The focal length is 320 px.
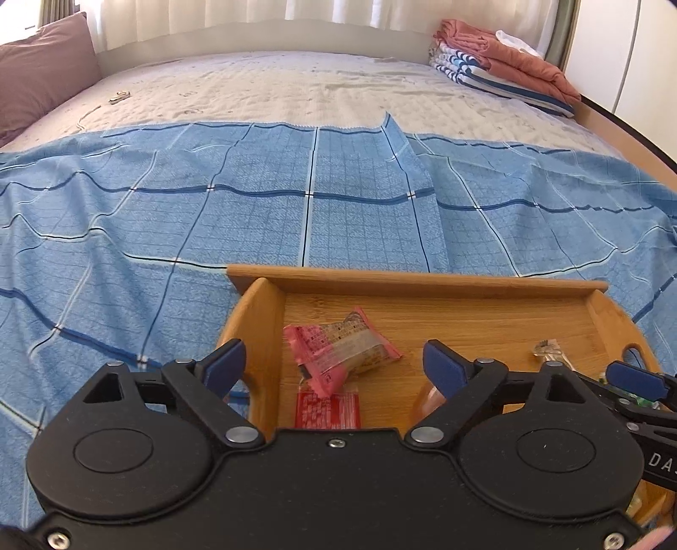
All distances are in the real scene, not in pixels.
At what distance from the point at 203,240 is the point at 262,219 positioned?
59 millimetres

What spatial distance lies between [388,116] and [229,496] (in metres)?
0.51

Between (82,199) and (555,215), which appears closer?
(82,199)

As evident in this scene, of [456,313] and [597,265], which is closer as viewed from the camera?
[456,313]

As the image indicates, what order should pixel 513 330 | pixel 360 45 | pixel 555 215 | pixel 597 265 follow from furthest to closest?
pixel 360 45 > pixel 555 215 > pixel 597 265 > pixel 513 330

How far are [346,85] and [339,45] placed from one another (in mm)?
626

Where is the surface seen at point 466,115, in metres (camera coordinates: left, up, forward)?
(-0.310, 0.360, 0.648)

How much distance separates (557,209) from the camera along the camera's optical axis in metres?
0.38

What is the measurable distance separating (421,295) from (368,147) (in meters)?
0.26

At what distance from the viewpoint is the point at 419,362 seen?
0.650ft

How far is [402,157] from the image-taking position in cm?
36.6

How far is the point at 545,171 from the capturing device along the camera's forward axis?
0.45m

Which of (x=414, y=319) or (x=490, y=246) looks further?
(x=490, y=246)

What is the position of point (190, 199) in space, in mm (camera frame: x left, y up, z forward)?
(155, 71, 304)

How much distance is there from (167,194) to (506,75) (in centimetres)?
111.1

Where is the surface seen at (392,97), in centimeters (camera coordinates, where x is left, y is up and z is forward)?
(-13.4, 40.4, 67.1)

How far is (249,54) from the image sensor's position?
1009 mm

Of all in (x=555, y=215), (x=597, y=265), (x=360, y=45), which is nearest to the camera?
(x=597, y=265)

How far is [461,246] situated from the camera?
0.30 m

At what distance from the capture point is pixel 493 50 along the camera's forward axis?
77.9 centimetres

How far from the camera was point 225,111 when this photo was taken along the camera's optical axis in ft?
1.70

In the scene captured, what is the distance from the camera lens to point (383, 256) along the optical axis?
277 millimetres

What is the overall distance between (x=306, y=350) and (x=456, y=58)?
4.066 feet
